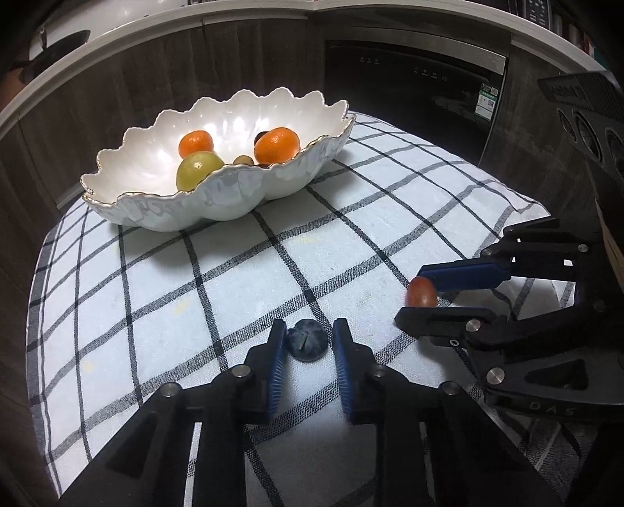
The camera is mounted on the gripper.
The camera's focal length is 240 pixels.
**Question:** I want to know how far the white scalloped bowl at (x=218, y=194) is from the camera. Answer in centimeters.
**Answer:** 12.6 cm

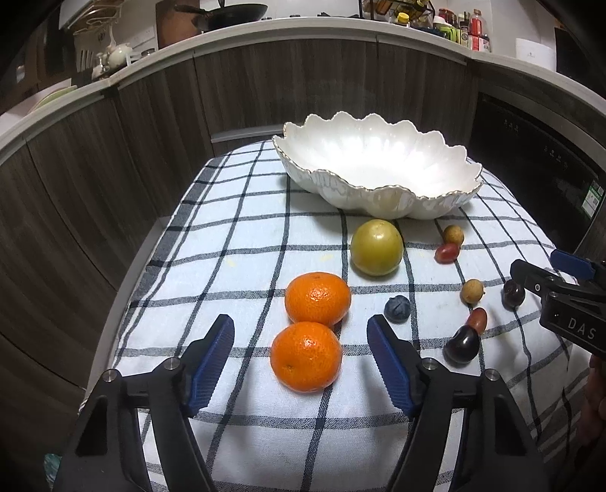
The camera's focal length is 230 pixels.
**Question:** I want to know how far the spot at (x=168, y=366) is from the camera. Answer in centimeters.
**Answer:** 6.9 cm

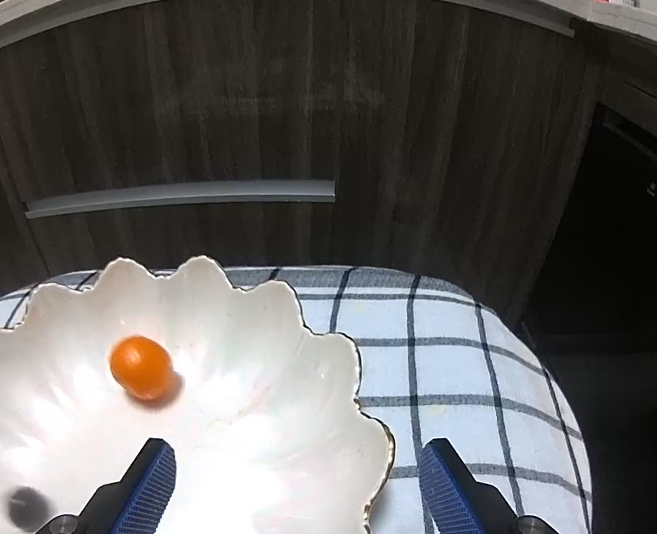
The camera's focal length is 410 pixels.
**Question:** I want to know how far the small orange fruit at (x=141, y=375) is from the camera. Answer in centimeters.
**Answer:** 23.2 cm

